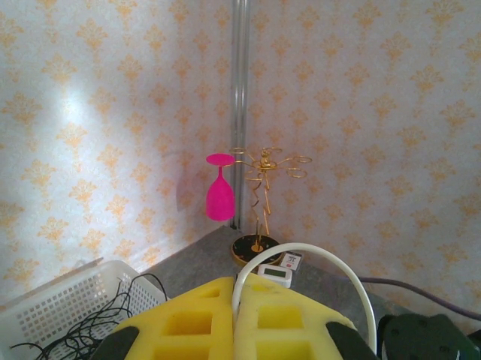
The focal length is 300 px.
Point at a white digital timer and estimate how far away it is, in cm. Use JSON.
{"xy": [281, 275], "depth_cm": 77.9}
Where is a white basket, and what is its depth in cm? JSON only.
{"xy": [40, 319], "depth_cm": 58.9}
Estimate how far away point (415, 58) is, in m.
0.607
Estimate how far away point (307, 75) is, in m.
0.765
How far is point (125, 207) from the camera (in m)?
0.724
